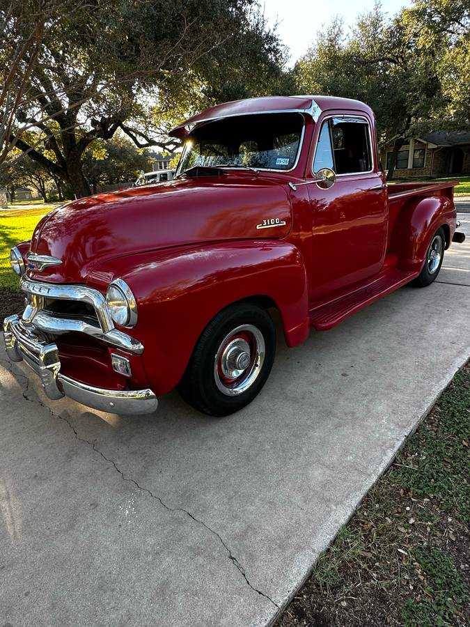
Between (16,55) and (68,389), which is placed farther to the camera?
(16,55)

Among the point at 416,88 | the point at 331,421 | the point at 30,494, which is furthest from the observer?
the point at 416,88

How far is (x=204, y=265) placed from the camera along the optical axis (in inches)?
88.2

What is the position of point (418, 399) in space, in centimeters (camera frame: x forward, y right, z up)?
(273, 130, -61)

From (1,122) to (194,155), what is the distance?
2766 mm

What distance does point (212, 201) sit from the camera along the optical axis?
102 inches

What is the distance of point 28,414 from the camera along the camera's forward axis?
2.87 meters

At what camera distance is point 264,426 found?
102 inches

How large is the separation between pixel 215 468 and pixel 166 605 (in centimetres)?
77

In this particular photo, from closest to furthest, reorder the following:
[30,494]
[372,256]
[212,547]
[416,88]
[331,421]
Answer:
[212,547]
[30,494]
[331,421]
[372,256]
[416,88]

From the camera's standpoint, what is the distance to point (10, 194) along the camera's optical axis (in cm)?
4709

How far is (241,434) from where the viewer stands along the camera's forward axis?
8.32ft

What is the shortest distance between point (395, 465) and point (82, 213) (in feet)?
8.06

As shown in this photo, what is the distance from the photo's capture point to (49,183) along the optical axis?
47.5 meters

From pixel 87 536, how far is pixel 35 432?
105 centimetres

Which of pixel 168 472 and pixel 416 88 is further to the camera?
pixel 416 88

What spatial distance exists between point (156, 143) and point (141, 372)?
36.0ft

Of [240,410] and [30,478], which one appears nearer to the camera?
[30,478]

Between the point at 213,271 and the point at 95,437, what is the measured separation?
54.6 inches

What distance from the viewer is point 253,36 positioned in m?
8.71

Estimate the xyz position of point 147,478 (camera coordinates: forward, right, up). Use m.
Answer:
(2.21, -0.50, -0.95)

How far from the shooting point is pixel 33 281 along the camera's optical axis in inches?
99.8

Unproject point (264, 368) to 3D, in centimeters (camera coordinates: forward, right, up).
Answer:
(284, 22, -40)
